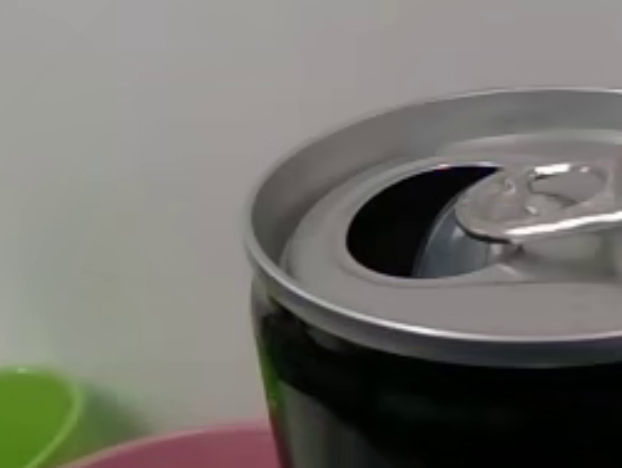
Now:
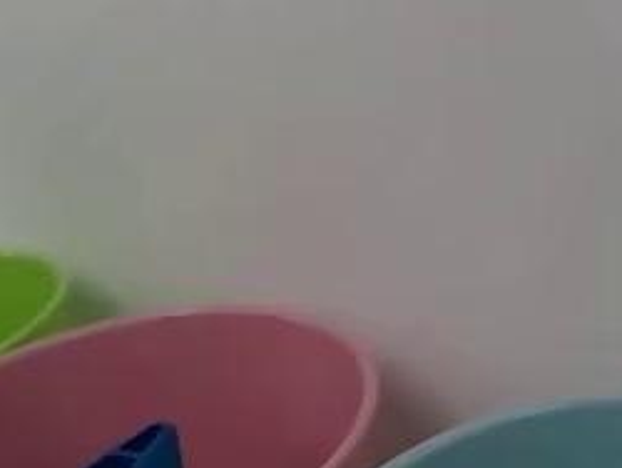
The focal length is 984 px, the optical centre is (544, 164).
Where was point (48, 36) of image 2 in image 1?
[63, 156]
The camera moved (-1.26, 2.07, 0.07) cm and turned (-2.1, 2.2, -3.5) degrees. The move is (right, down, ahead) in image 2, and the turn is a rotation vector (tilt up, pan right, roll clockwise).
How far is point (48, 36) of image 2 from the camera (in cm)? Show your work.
Match in image 1: (63, 156)
Lens distortion: small
Corrected for the turn = (63, 156) rotated by (2.1, -2.2, 3.5) degrees = (17, 88)
Shift in y = 88 - 36 = 52 px
Pixels from centre = 88 - 164 = -76 px
Depth = (focal length · move down - pixels from centre · move ahead) / shift = (984 · 2.07 - (-76) · 0.07) / 52 = (2036.88 - (-5.32)) / 52 = 2042.2 / 52 = 39.3 cm
